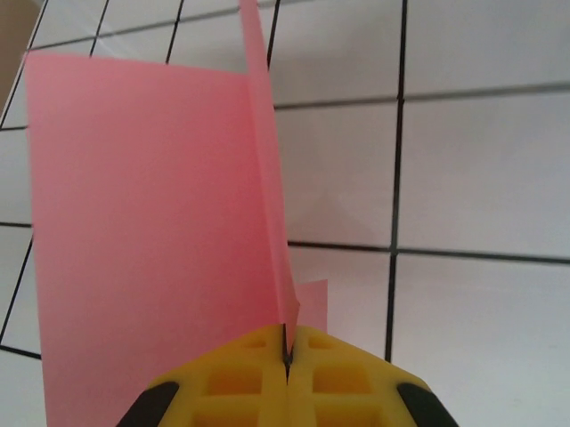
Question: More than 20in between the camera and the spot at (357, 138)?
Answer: no

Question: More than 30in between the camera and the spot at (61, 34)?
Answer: no

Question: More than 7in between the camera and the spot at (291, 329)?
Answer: no

